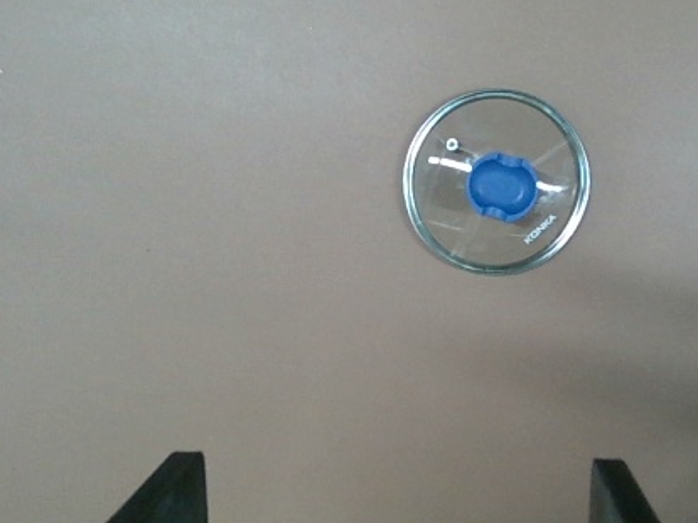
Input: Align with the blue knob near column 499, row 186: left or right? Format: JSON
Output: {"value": "right"}
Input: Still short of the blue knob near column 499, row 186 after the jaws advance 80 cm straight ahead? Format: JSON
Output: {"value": false}
